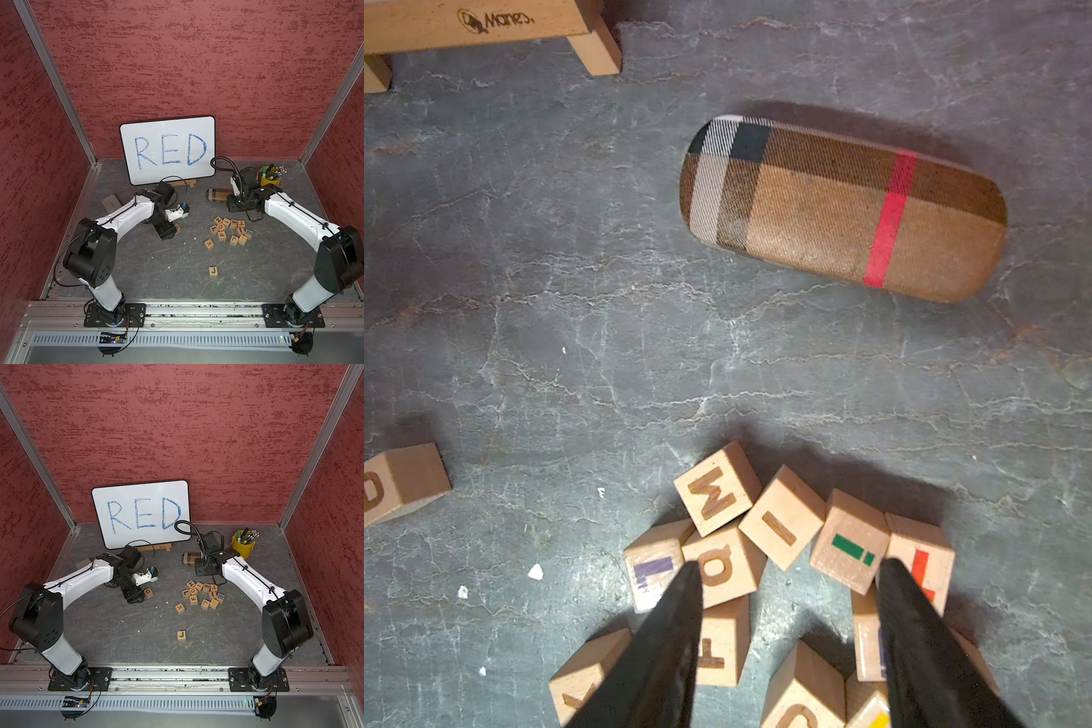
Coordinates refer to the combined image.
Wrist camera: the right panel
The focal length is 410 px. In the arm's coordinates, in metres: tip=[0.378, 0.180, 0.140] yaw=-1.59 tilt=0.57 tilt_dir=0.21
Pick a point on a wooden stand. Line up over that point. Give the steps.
Wooden stand: pixel (420, 32)
Going straight down, the gripper lands at: (823, 479)
Gap right in the picture ≈ -0.198 m
Gap up in the picture ≈ 0.211 m
Picture right, in the arm's axes = (cos(yaw), sin(yaw)) = (cos(-1.59), sin(-1.59)) = (-0.019, -1.000)
Picture up, in the arm's axes = (-sin(yaw), cos(yaw)) = (1.000, -0.019)
Move = gap right · picture right + gap up · picture up = -0.198 · (-0.019, -1.000) + 0.211 · (1.000, -0.019) = (0.215, 0.194) m
Goal = tip + move = (0.378, 0.180) + (0.215, 0.194) = (0.593, 0.374) m
Distance to move = √(0.215² + 0.194²) = 0.290 m
Lined up to begin with (within 0.02 m)? 0.290 ≥ 0.02, so no
